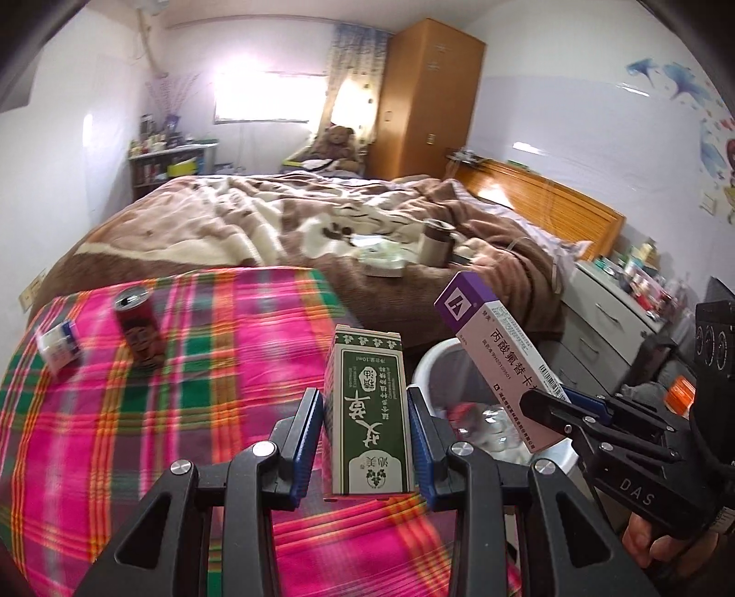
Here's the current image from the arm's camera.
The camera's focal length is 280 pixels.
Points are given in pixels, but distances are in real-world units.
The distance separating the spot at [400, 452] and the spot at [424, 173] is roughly 220.6 cm.
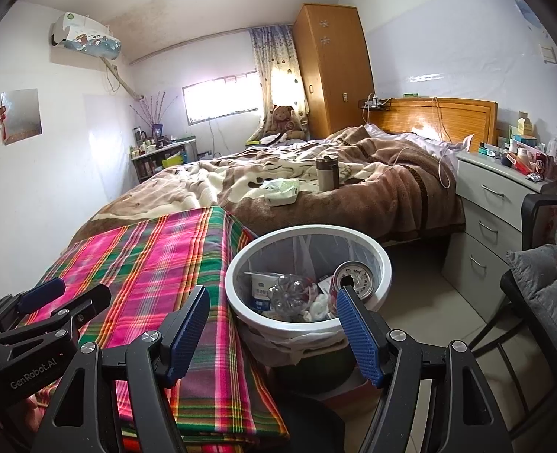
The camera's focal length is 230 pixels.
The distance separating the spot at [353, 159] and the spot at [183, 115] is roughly 228.2 cm.
